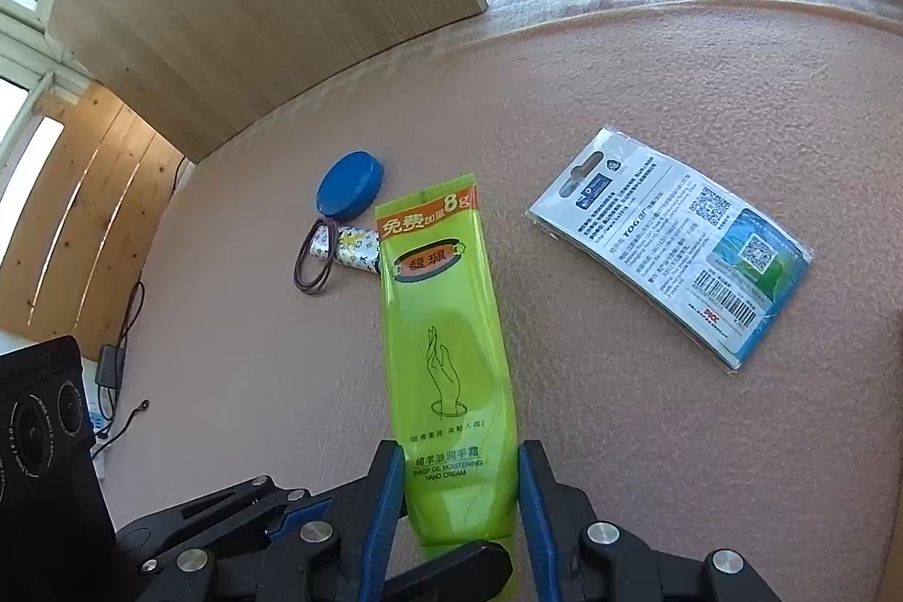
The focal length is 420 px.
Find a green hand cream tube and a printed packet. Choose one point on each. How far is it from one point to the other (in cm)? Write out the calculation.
Green hand cream tube: pixel (450, 335), depth ~ 13.6 cm
Printed packet: pixel (668, 253), depth ~ 13.8 cm
Difference across the image ~ 8.5 cm
Depth difference = 13.8 - 13.6 = 0.2 cm
Distance = sqrt(difference across the image**2 + depth difference**2) = sqrt(8.5**2 + 0.2**2) = 8.5 cm
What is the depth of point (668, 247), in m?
0.139
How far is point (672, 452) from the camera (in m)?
0.127
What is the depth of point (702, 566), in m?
0.067
